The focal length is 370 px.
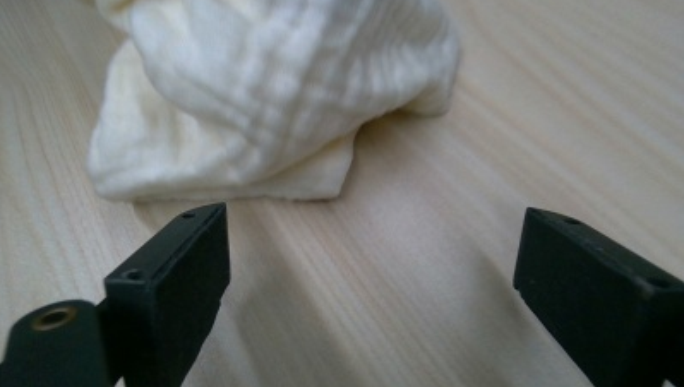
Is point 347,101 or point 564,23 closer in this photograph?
point 347,101

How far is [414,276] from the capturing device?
0.108m

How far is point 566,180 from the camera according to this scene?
0.122 meters

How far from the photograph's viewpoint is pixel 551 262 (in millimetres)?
78

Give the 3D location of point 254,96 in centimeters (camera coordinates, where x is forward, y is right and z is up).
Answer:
(9.5, -2.2, 2.5)

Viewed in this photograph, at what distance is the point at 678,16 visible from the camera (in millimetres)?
156

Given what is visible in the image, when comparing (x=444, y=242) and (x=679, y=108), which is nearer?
(x=444, y=242)

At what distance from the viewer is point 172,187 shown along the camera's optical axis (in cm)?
11.4

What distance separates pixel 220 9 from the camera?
0.092 metres

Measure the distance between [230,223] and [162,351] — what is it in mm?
59

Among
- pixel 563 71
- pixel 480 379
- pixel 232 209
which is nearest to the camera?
pixel 480 379

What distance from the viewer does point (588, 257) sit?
0.068m

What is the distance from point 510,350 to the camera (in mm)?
98

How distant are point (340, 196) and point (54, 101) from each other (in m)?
0.121

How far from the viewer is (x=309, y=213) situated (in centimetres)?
11.8

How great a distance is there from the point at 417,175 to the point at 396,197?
11 mm

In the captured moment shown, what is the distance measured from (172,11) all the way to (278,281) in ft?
0.261

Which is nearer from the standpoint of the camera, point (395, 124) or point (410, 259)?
point (410, 259)

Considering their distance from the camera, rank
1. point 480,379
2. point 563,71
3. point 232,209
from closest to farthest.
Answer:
point 480,379 < point 232,209 < point 563,71

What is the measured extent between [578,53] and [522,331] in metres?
0.113

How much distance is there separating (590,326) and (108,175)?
0.130 m

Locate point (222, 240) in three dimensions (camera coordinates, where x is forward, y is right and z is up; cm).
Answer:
(8.7, -2.8, -1.1)

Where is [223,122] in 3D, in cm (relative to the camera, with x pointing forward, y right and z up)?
(10.0, -3.2, 1.9)
